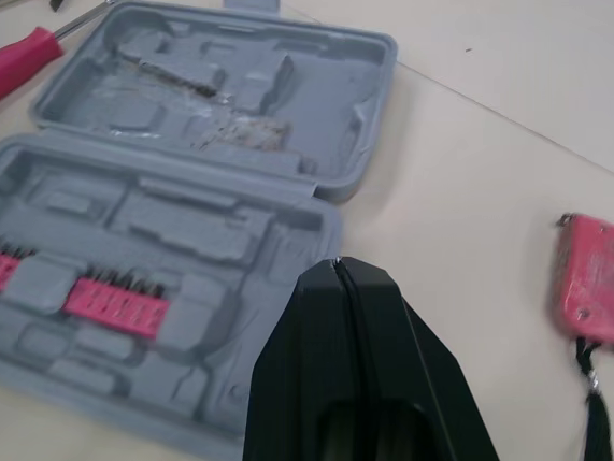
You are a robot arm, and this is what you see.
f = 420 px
Input: tape measure visible? (Y/N)
Output: Y
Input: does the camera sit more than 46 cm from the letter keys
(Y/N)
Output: no letter keys in this image
